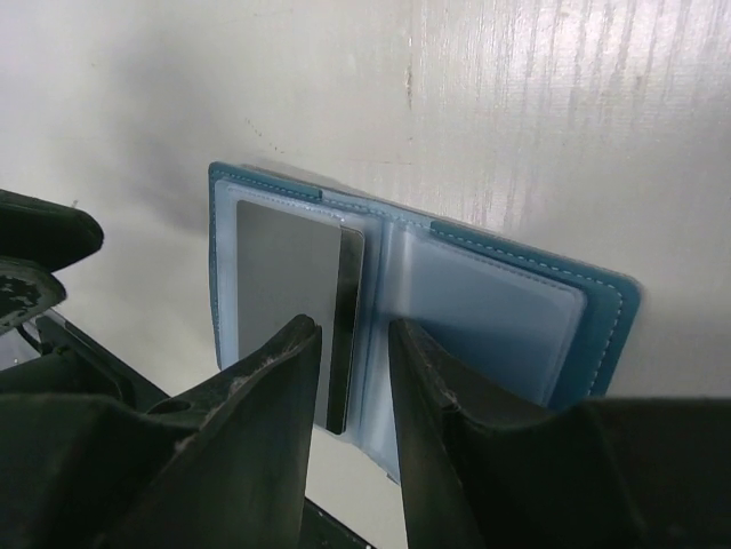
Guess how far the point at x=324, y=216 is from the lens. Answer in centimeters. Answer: 15.0 cm
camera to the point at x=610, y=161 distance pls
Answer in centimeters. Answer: 10.2 cm
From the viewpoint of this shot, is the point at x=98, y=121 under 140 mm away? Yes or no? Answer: no
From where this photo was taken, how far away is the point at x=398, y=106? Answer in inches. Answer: 5.3 in
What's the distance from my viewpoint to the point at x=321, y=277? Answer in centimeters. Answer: 15.7 cm
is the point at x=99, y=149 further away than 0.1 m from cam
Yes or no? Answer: yes
